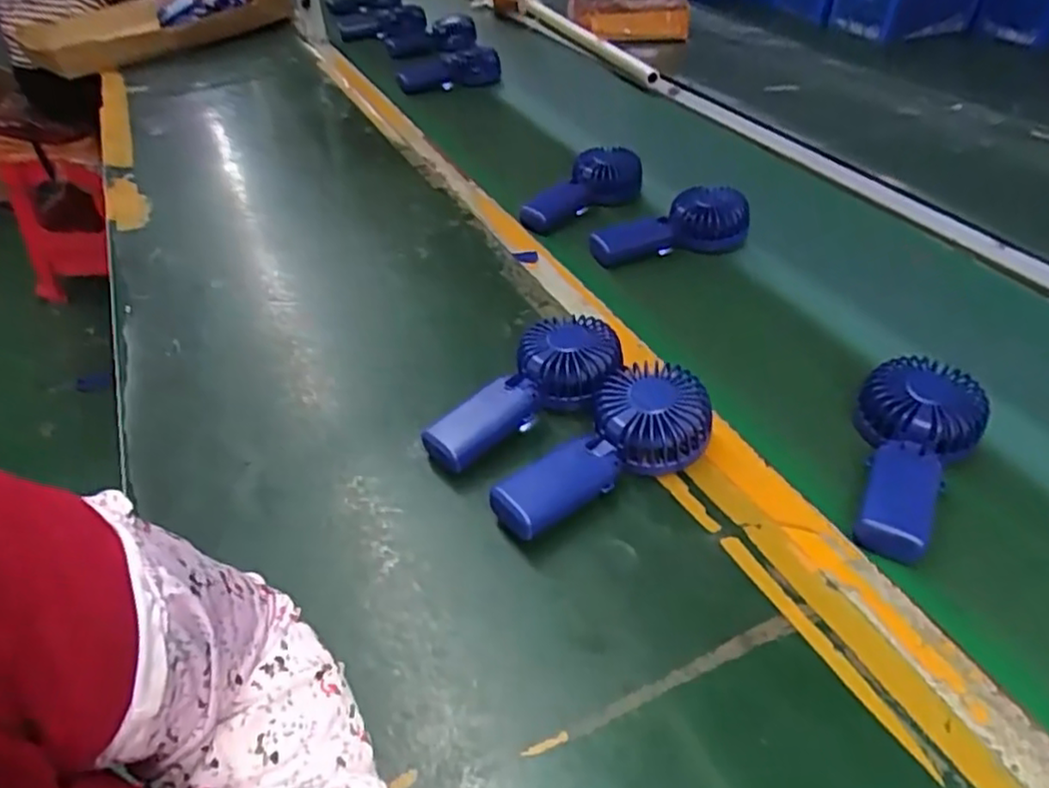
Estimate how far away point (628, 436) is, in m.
0.466
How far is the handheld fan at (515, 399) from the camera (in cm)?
54.6
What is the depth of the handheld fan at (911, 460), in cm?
49.1
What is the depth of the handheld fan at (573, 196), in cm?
82.0
